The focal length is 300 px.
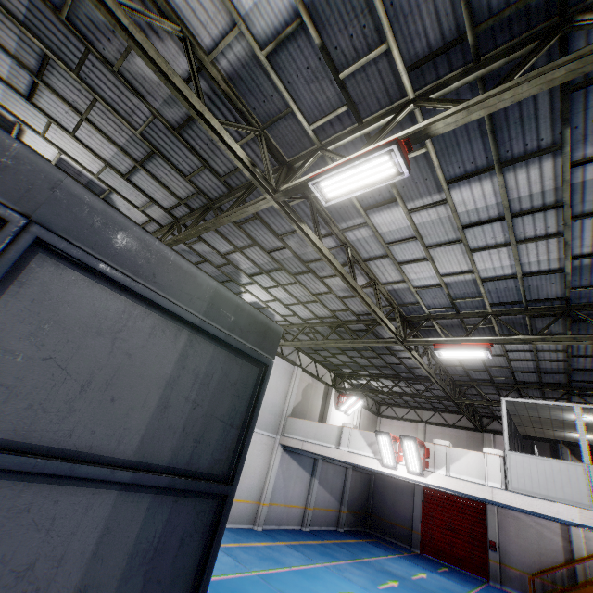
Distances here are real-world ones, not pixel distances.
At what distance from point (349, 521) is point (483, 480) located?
13.9 m

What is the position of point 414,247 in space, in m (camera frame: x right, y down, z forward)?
(3.26, -1.34, 8.17)

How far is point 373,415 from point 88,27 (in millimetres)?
26532

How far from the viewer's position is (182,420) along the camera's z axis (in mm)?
2107

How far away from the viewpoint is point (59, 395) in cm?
160

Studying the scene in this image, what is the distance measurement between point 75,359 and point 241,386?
1238 millimetres

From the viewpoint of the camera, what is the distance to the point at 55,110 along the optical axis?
23.5 feet

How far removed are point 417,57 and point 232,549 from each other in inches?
583

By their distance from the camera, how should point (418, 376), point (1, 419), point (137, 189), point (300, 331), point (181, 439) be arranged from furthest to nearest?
point (418, 376) → point (300, 331) → point (137, 189) → point (181, 439) → point (1, 419)

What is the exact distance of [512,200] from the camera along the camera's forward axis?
6227mm

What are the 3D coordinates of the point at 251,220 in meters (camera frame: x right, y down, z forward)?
(-1.33, -2.24, 8.80)

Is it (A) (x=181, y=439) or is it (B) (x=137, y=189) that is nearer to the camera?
(A) (x=181, y=439)

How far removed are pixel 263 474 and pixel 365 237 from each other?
13.1 m

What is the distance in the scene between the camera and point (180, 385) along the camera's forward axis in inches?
83.5

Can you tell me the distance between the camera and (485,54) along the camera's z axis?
433cm

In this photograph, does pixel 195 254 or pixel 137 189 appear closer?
pixel 137 189

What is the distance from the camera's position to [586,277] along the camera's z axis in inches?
298

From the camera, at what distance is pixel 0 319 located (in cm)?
145

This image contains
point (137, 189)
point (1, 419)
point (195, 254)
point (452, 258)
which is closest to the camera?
point (1, 419)

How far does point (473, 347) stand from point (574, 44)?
24.8 feet

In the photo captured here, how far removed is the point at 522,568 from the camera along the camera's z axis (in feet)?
54.2

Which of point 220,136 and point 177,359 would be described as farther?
point 220,136

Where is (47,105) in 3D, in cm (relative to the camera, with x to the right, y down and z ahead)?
(-595, -457, 709)
